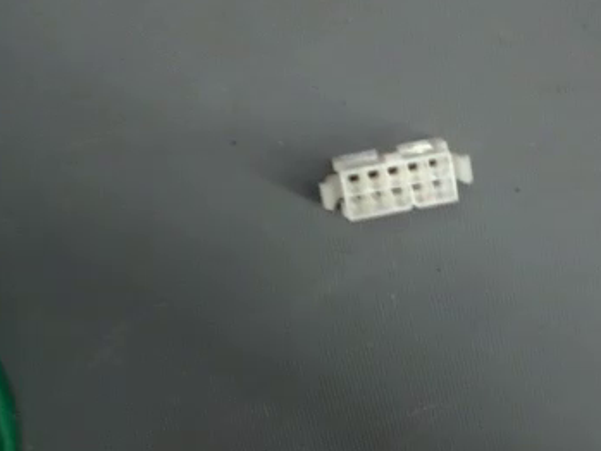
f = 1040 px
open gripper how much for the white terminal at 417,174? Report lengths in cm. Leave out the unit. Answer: 1.2
